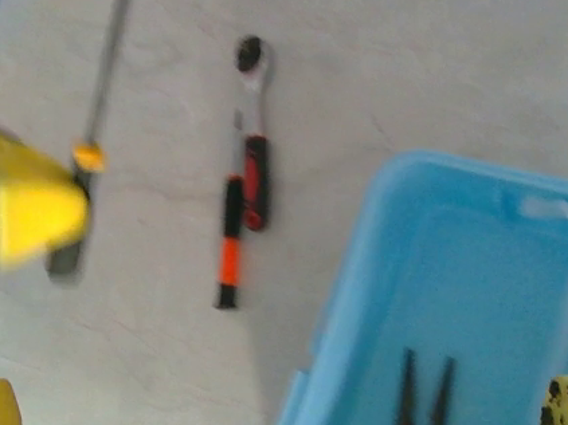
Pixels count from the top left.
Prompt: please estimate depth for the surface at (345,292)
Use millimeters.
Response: 252 millimeters.

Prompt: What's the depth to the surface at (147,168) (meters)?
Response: 0.427 meters.

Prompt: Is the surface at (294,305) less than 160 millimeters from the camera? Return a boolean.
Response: False

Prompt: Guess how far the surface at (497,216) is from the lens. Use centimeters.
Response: 28.8 centimeters.

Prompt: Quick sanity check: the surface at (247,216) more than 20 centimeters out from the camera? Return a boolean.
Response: True

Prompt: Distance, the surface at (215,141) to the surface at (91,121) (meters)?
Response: 0.144 meters.

